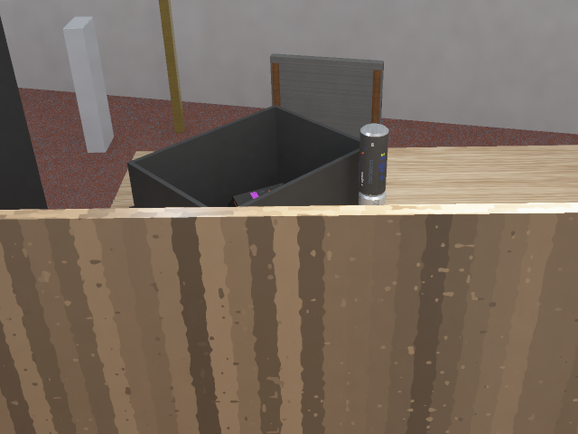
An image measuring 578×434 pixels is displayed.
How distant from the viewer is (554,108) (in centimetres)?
383.2

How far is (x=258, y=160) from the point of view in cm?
163.5

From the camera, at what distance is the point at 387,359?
841 mm

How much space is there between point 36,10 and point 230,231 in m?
4.12

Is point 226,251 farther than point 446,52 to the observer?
No

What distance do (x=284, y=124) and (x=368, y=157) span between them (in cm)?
35.3

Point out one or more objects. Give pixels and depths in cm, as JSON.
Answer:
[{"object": "can", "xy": [373, 159], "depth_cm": 130.4}]

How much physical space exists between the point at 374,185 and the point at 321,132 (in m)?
0.24

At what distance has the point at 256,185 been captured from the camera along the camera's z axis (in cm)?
166.2

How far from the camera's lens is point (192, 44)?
4197 mm

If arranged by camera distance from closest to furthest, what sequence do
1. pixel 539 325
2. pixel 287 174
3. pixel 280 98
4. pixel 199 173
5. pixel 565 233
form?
pixel 565 233 → pixel 539 325 → pixel 199 173 → pixel 287 174 → pixel 280 98

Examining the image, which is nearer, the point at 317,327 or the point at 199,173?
the point at 317,327

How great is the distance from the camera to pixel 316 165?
1.58 m

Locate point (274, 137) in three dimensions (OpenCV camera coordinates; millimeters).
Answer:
(-35, -186, 1642)

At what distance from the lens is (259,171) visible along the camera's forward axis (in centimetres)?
165.1

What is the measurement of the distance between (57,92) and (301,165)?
3439 mm

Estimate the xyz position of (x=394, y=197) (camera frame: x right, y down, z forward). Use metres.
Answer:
(0.253, -0.047, 1.677)

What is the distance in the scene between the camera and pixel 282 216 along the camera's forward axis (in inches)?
28.96
